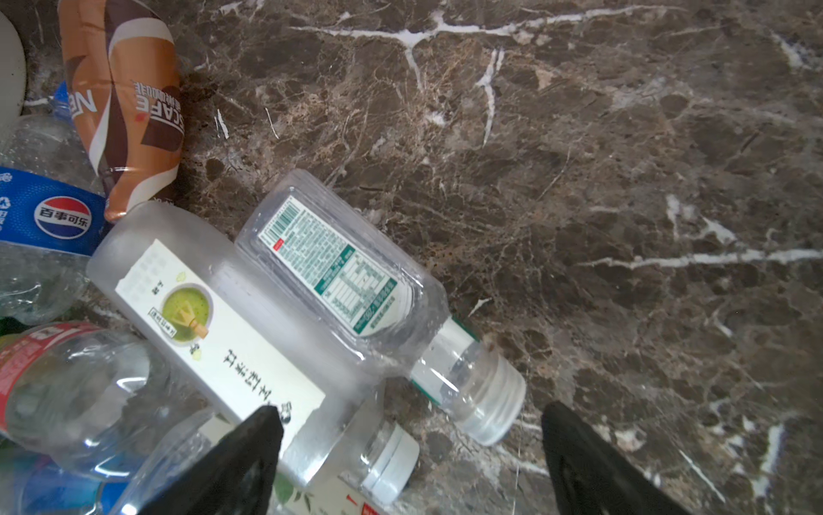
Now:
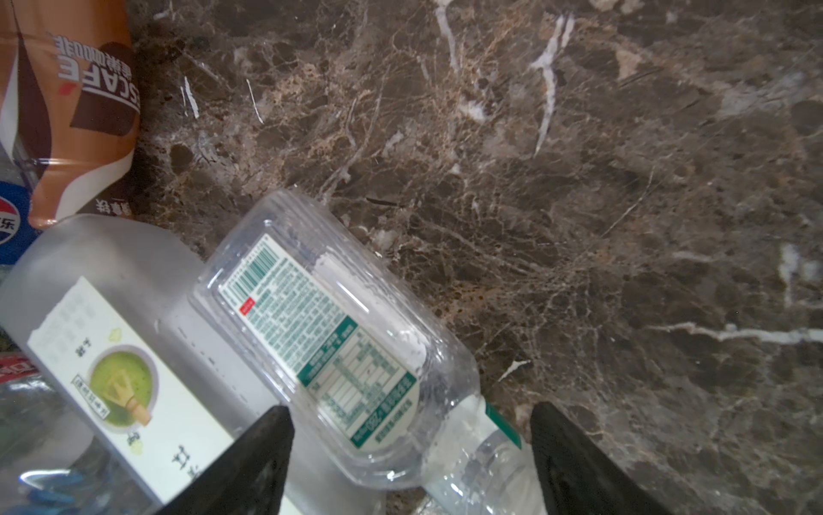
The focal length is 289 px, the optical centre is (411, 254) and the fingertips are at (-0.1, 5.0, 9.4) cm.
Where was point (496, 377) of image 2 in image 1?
[466, 313]
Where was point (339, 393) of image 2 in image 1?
[344, 297]
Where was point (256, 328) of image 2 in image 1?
[285, 259]
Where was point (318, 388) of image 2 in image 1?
[329, 295]
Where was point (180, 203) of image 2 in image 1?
[213, 202]
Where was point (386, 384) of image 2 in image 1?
[376, 287]
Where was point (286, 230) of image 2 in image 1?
[305, 193]
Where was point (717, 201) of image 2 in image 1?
[617, 168]
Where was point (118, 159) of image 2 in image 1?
[170, 168]
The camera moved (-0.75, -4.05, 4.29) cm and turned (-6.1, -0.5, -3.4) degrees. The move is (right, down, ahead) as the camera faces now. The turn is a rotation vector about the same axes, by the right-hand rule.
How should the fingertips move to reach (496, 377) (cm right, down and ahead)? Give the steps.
Match in image 1: (466, 313)
Lens distortion: small
With the camera's turn undone = (466, 313) rotated by (6.1, 0.5, 3.4) degrees = (465, 285)
Shift in y = 285 - 377 = -92 px
Pixels from centre = 285 - 254 = 31 px
Depth = (focal length * move down - pixels from centre * move ahead) / shift = (289 * (-4.05) - 31 * 4.29) / (-92) = (-1170.45 - 132.99) / (-92) = -1303.44 / (-92) = 14.2 cm
Right of the camera: about 4.2 cm
Down from the camera: about 5.6 cm
Offset = (right, down, depth) - fingertips = (4.2, 5.6, 14.2) - (-0.1, 5.0, 9.4) = (4.3, 0.6, 4.8) cm
Would the fingertips close on that exact spot? no
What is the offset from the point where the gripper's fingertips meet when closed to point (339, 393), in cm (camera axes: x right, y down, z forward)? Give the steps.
Match in image 1: (344, 297)
Lens distortion: small
With the camera's turn undone = (344, 297) rotated by (6.1, 0.5, 3.4) degrees = (346, 262)
Shift in y = 262 - 393 = -131 px
Pixels from centre = 262 - 254 = 8 px
Depth = (focal length * move down - pixels from centre * move ahead) / shift = (289 * (-4.05) - 8 * 4.29) / (-131) = (-1170.45 - 34.32) / (-131) = -1204.77 / (-131) = 9.2 cm
Right of the camera: about -2.3 cm
Down from the camera: about 4.1 cm
Offset = (right, down, depth) - fingertips = (-2.3, 4.1, 9.2) - (-0.1, 5.0, 9.4) = (-2.2, -0.9, -0.2) cm
Would the fingertips close on that exact spot? maybe
